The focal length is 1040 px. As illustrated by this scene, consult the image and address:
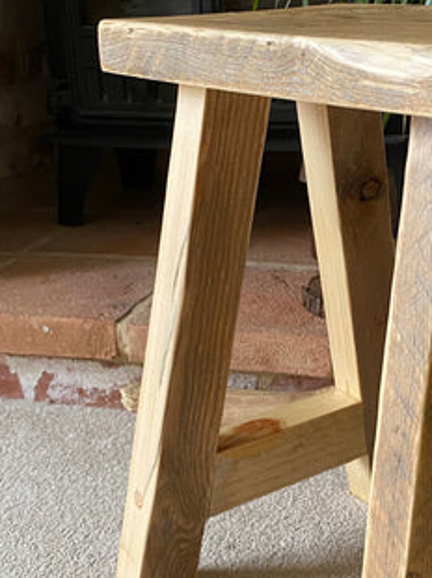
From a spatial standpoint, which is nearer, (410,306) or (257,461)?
(410,306)

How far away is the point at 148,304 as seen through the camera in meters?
1.45

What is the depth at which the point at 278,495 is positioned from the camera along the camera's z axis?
1.19 meters

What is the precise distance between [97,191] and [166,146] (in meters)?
0.43

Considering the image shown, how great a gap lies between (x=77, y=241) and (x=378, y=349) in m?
0.81

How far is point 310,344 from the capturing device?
1315 millimetres

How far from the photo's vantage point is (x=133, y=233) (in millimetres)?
1773

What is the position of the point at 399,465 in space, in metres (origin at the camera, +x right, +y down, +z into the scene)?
(0.12, 0.12, 0.69)

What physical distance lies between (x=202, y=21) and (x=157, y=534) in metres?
0.46

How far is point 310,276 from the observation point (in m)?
1.50

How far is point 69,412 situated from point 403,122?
608 mm

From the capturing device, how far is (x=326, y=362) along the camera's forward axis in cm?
131

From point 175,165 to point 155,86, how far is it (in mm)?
832

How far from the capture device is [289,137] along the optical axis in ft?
5.16

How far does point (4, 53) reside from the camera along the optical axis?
6.43 ft

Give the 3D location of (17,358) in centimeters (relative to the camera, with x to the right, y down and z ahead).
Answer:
(-28, 10, 148)

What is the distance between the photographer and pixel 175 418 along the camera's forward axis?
0.94m

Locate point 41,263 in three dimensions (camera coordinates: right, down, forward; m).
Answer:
(-0.27, -0.04, 1.64)

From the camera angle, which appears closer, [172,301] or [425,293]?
[425,293]

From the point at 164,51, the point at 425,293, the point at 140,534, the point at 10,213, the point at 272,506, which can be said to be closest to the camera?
the point at 425,293

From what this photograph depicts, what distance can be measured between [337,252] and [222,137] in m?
0.20

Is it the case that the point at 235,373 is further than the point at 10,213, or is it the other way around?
the point at 10,213

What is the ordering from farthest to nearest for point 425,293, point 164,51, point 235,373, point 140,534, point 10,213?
point 10,213, point 235,373, point 140,534, point 164,51, point 425,293
